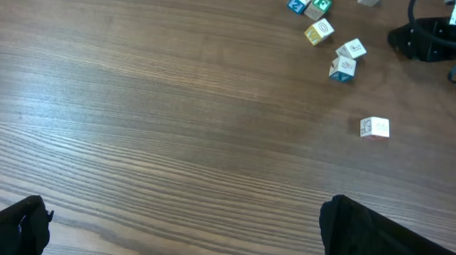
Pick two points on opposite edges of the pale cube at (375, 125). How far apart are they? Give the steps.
Actual size ≈ 3.6 cm
Edge pixels: (375, 117), (375, 139)
Size in pixels = 139 - 117 = 22 px
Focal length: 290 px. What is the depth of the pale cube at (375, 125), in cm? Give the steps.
Distance = focal length · actual size / size in pixels = 290 · 3.6 / 22 = 47.5 cm
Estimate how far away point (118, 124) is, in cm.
45.8
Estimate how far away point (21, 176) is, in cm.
42.4
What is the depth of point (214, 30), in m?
0.518
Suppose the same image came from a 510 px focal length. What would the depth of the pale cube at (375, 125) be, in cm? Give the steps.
Distance = focal length · actual size / size in pixels = 510 · 3.6 / 22 = 83.5 cm
